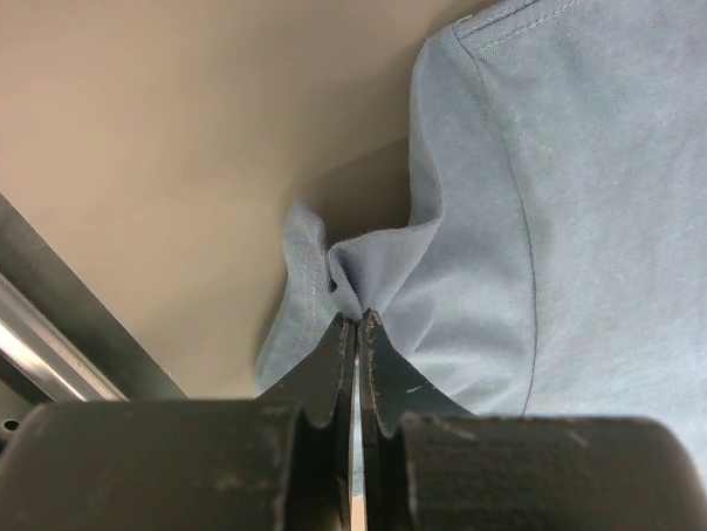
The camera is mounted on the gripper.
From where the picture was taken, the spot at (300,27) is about 15.3 cm away.
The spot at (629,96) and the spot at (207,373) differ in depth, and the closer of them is the spot at (629,96).
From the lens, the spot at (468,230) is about 19.4 cm away.
